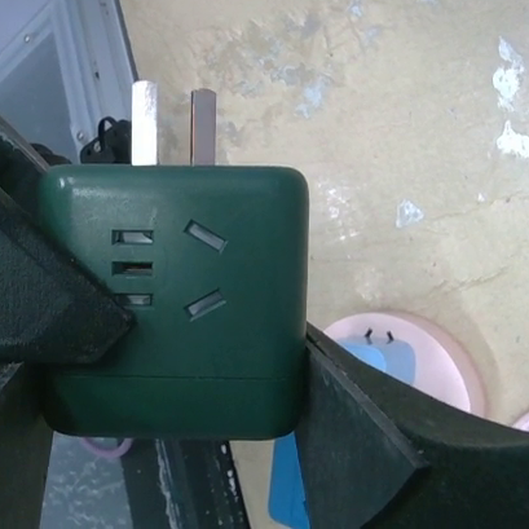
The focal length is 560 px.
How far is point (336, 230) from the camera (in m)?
0.373
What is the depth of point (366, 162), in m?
0.363
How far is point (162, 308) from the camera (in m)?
0.108
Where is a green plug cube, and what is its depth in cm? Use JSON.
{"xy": [189, 234], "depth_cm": 10.7}
